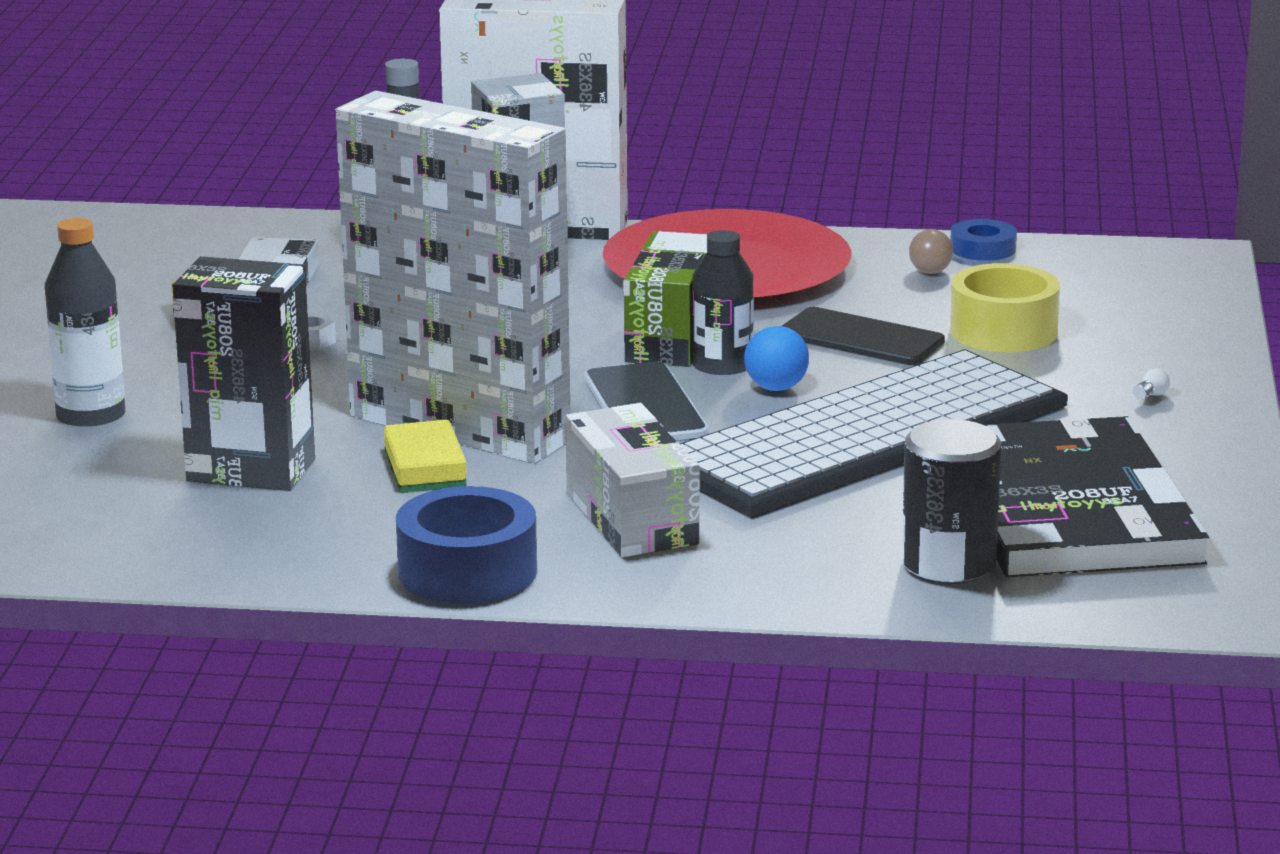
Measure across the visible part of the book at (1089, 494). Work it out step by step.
Physical size ≈ 14.5 cm
Edge pixels: (999, 500), (1177, 489)
Apparent size = √((1177 - 999)² + (500 - 489)²) = 178 px
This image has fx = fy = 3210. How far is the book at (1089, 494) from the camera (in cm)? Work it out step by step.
Distance = focal length · physical size / apparent size = 3210 · 14.5 / 178 = 261.5 cm
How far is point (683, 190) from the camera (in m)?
5.41
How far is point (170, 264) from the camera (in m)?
3.12
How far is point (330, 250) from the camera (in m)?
3.15
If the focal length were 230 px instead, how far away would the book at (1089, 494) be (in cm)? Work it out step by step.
Distance = focal length · physical size / apparent size = 230 · 14.5 / 178 = 18.7 cm
